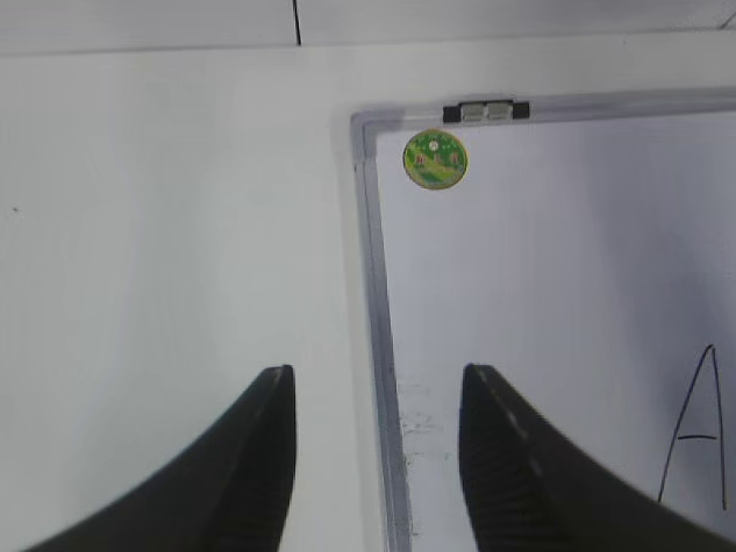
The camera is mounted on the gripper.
Is the white counter seen at (172, 229) less than 890 millimeters away from where the picture was taken? Answer yes or no. yes
Estimate the camera's range to the small black-and-grey clip seen at (485, 110). A rough figure will do. 482 millimeters
Give me the depth of the point at (455, 416). A rough figure will do. 430 millimeters
the depth at the round green sticker seen at (435, 157)? A rough figure will do. 474 millimeters
Let me know the depth of the point at (612, 348). A rough figure will do. 446 millimeters
Could you estimate how far the blackboard seen at (543, 277) is from the camera? A rough figure will do. 456 millimeters
